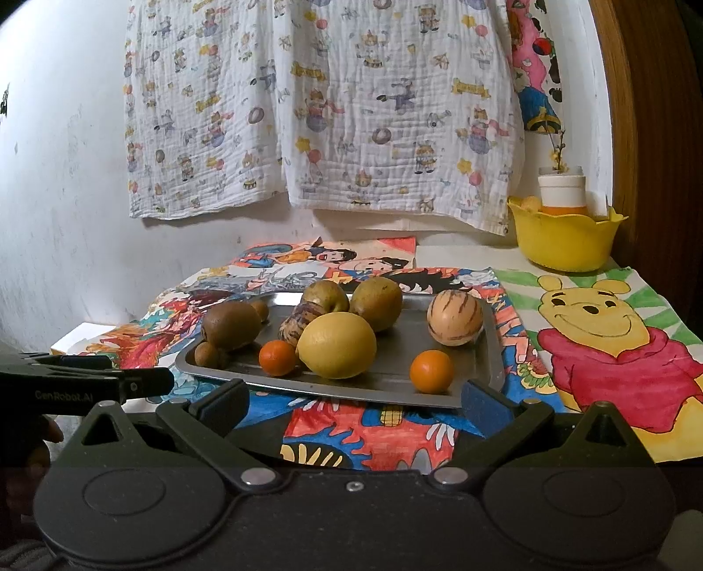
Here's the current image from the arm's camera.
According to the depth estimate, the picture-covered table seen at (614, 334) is 11 in from the camera.
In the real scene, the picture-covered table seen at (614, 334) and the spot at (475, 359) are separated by 7 in, point to point.
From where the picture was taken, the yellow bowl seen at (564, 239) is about 16 in away.
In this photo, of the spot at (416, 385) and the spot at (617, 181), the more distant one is the spot at (617, 181).
